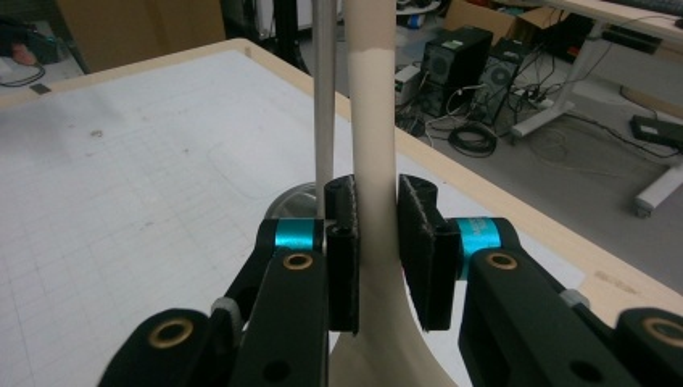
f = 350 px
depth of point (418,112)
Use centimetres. 185.5 centimetres from the camera.
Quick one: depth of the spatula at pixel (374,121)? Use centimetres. It's roughly 10.0 centimetres from the lens.
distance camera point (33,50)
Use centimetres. Estimated at 49.3 centimetres.
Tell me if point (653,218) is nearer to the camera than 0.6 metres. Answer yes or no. No.
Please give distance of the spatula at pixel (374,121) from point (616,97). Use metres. roughly 2.653 metres
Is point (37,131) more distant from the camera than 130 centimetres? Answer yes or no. No.
